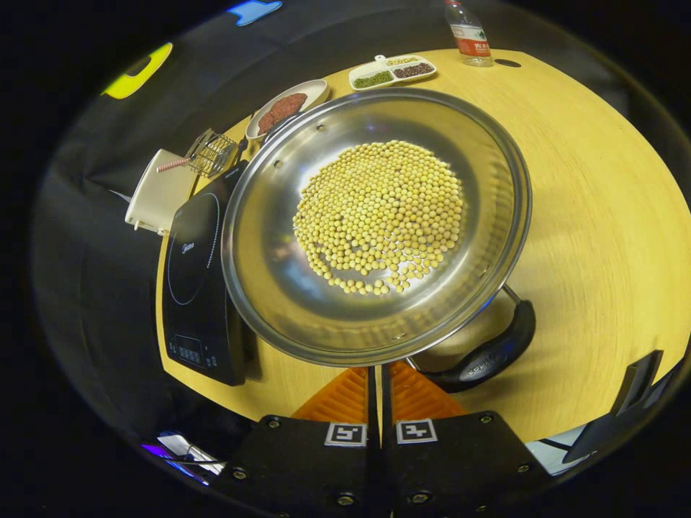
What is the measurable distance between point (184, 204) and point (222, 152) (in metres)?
0.16

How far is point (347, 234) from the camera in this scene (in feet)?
0.67

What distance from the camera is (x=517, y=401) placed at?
12.2cm

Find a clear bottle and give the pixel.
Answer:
(468,32)

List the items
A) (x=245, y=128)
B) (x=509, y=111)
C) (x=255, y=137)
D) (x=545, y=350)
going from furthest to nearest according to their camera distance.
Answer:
(x=245, y=128) → (x=255, y=137) → (x=509, y=111) → (x=545, y=350)

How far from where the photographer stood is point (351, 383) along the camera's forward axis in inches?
4.11

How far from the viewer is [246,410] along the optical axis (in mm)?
263

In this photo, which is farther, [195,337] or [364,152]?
[195,337]

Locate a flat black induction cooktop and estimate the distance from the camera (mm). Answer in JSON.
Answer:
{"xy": [199, 288], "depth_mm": 283}

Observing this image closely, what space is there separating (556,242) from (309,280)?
9.21 inches

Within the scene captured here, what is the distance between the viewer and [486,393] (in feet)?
0.46

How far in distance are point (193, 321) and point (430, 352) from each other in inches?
12.45

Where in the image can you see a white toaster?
(157, 194)

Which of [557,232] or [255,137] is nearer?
[557,232]

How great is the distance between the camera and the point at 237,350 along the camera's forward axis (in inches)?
9.37

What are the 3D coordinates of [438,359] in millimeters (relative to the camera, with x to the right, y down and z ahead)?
(80, 101, 174)

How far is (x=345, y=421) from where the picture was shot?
7.4 cm

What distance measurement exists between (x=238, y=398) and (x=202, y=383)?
0.14 metres

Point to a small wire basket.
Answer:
(210,152)

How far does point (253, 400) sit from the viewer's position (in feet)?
0.85

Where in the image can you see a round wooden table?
[599, 215]

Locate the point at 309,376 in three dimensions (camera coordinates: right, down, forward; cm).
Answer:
(-4.4, 14.7, 22.4)

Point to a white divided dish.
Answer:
(392, 70)
